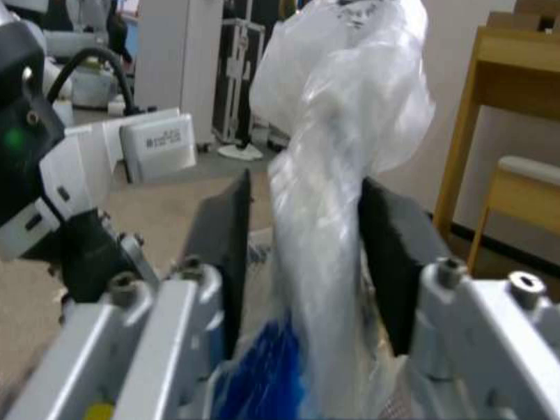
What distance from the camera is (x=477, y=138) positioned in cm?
181.4

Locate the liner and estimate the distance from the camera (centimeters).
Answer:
(333,123), 11.3 centimeters

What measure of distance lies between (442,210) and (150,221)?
1.26 m

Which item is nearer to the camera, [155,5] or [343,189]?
[343,189]

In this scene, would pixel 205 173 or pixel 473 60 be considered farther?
pixel 205 173

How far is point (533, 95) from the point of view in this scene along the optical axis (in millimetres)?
1538

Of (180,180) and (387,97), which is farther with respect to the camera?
(180,180)

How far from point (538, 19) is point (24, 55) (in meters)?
1.65

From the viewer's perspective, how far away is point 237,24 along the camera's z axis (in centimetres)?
241.9

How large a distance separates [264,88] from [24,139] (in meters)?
0.11

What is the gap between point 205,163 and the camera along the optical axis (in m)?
2.12

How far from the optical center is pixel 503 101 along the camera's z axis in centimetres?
160.1

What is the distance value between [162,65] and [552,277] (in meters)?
2.31

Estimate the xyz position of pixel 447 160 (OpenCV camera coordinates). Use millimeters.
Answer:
(750, -167, 1517)

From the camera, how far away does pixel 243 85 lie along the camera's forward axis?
2.56 meters

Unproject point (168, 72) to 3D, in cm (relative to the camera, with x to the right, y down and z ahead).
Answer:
(-69.9, -65.5, 212.2)

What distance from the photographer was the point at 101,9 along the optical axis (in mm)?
2671

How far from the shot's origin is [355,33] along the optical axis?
12.3 cm
